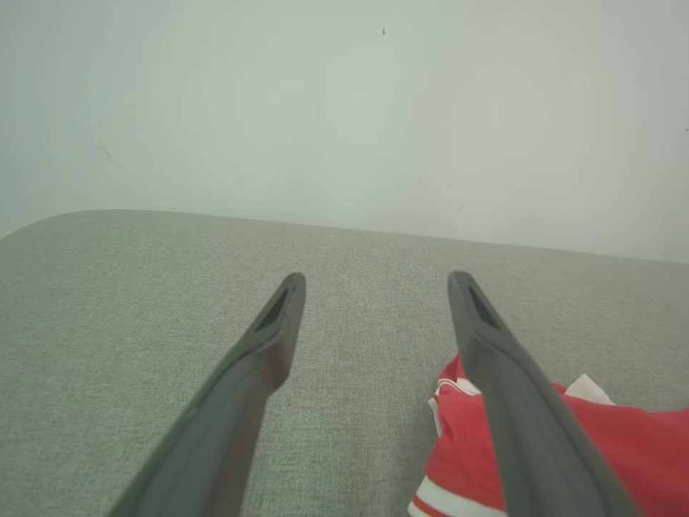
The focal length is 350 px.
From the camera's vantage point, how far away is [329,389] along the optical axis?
221 mm

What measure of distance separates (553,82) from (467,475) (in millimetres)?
605

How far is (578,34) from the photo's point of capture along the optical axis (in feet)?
1.645

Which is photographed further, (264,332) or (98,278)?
(98,278)

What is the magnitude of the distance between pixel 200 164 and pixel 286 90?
0.181 metres

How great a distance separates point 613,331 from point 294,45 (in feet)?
1.753

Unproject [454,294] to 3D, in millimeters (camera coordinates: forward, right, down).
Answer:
(100, 32, 11)

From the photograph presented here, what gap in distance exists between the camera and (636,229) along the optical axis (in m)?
0.641

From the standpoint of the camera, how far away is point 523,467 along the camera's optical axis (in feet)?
0.188

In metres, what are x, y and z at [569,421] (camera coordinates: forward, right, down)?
(0.059, 0.041, 0.030)

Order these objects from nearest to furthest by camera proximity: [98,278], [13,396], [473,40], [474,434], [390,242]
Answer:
[474,434]
[13,396]
[98,278]
[390,242]
[473,40]

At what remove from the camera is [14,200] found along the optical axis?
598mm

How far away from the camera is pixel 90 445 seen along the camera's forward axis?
0.183 meters

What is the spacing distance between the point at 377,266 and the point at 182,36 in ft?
1.422

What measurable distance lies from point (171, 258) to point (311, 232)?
15.9cm

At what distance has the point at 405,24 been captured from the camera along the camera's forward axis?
497mm

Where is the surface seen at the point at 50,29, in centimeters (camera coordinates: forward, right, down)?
(49.7, -40.6, -31.6)

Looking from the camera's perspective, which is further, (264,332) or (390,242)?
(390,242)

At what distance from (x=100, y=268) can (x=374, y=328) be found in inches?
9.90

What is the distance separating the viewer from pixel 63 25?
0.495m

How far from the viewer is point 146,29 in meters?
0.500

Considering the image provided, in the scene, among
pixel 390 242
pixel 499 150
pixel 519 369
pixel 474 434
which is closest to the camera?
pixel 519 369

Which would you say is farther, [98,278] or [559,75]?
[559,75]
